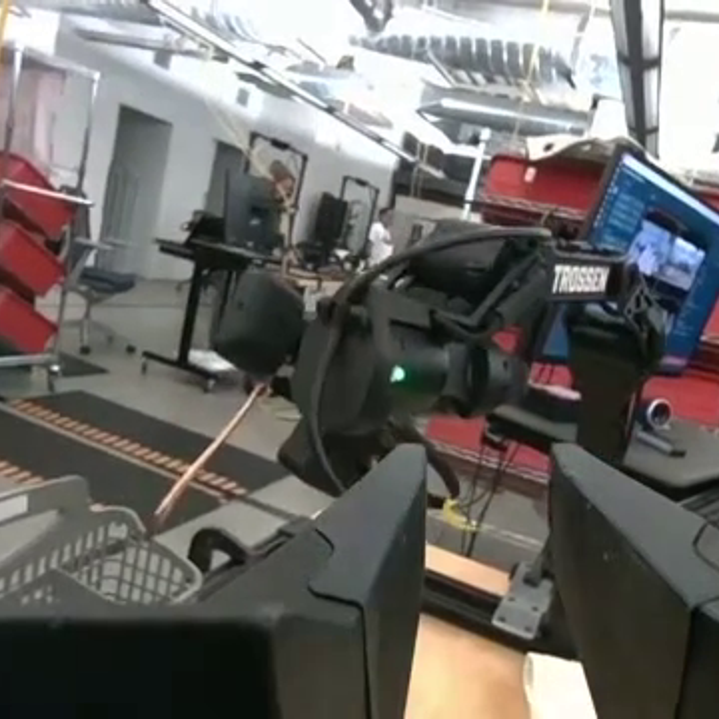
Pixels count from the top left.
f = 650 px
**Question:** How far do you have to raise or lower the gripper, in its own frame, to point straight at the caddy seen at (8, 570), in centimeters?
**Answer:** 21.1 centimeters down.

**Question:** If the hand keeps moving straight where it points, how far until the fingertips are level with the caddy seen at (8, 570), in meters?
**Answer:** Roughly 0.248 meters.

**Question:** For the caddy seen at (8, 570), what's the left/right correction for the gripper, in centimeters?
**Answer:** 28.6 centimeters left.

